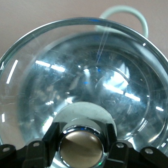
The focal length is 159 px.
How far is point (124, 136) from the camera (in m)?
0.221
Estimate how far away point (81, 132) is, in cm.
14.0
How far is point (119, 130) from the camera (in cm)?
22.5
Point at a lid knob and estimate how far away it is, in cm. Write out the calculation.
Pixel: (81, 152)
Edges: (59, 151), (103, 148)
Apparent span = sqrt((103 - 59)**2 + (151 - 148)**2) = 44 px
Actual span ~ 3.9 cm
Depth = focal length * actual span / apparent span = 159 * 3.9 / 44 = 14.1 cm
